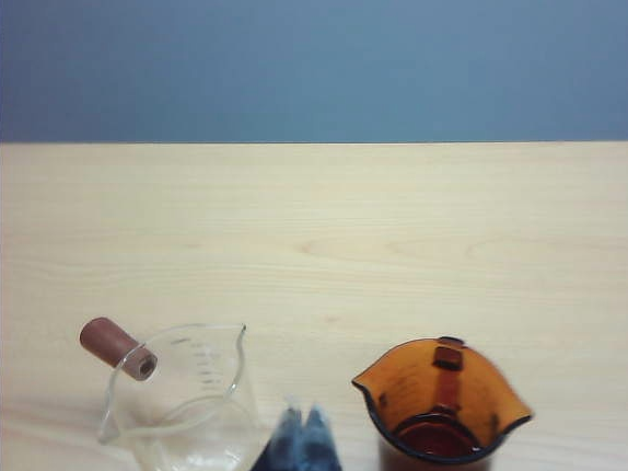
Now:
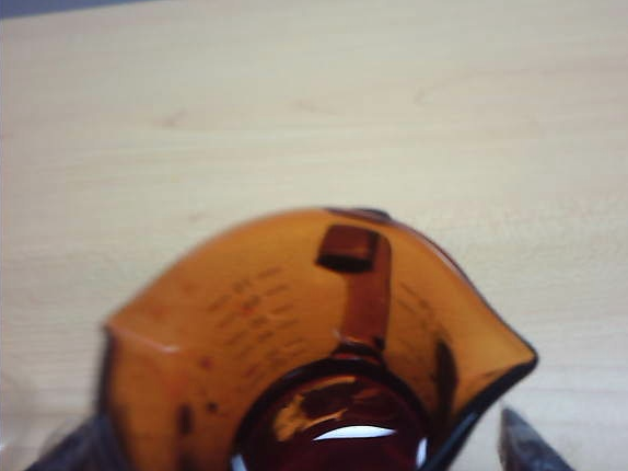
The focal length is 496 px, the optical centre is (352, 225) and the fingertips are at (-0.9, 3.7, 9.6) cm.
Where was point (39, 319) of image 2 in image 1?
[251, 373]
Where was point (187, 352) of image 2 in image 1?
[380, 396]
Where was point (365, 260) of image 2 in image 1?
[456, 365]
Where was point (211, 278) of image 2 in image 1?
[391, 366]
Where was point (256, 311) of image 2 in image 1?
[404, 383]
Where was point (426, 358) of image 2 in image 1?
[483, 415]
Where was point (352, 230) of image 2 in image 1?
[449, 350]
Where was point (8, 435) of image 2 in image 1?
[245, 439]
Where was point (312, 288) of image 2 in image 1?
[426, 376]
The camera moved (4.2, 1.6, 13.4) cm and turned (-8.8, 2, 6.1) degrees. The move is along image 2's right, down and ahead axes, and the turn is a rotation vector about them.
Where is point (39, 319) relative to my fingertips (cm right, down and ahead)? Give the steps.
Same point in image 1: (251, 373)
Lens distortion: small
Without the rotation = (251, 373) rotated by (8.8, -2, -6.1) degrees = (249, 304)
Parallax in x = 249 - 39 = 210 px
Pixels from centre = 249 - 352 = -103 px
Depth = (focal length · move right - pixels from centre · move ahead) / parallax = (496 · 4.2 - (-103) · 13.4) / 210 = (2083.2 - (-1380.2)) / 210 = 3463.4 / 210 = 16.5 cm
Right of the camera = (x - centre x) · depth / focal length = (39 - 352) · 16.5 / 496 = -10.4 cm
Down from the camera = (y - centre y) · depth / focal length = (319 - 225) · 16.5 / 496 = 3.1 cm
Offset = (right, down, depth) - fingertips = (-10.4, 3.1, 16.5) - (-0.9, 3.7, 9.6) = (-9.5, -0.6, 6.9) cm
If I closed now, would that point be between the fingertips? no
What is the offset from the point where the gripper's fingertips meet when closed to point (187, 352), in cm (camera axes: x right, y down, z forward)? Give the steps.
Same point in image 1: (380, 396)
Lens distortion: small
Without the rotation = (380, 396) rotated by (8.8, -2, -6.1) degrees = (375, 312)
Parallax in x = 375 - 187 = 188 px
Pixels from centre = 375 - 352 = 23 px
Depth = (focal length · move right - pixels from centre · move ahead) / parallax = (496 · 4.2 - 23 · 13.4) / 188 = (2083.2 - 308.2) / 188 = 1775 / 188 = 9.4 cm
Right of the camera = (x - centre x) · depth / focal length = (187 - 352) · 9.4 / 496 = -3.1 cm
Down from the camera = (y - centre y) · depth / focal length = (352 - 225) · 9.4 / 496 = 2.4 cm
Offset = (right, down, depth) - fingertips = (-3.1, 2.4, 9.4) - (-0.9, 3.7, 9.6) = (-2.2, -1.3, -0.2) cm
If I closed now, would that point be between the fingertips? maybe
